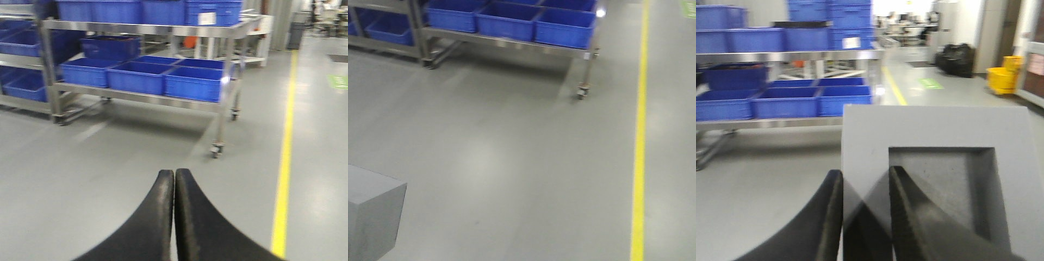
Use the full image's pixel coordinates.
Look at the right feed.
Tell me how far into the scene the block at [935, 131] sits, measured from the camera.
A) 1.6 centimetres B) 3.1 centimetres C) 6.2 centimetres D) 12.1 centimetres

D)

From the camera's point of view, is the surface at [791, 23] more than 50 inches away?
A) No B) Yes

B)

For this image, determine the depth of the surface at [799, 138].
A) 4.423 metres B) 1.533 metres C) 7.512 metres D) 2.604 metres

D)

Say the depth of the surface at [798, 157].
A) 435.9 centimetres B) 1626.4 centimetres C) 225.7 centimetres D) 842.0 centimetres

C)

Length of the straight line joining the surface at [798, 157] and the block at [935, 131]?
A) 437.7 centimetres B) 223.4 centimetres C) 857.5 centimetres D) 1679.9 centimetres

B)

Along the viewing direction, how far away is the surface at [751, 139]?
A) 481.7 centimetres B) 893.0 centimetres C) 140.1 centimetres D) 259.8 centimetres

D)

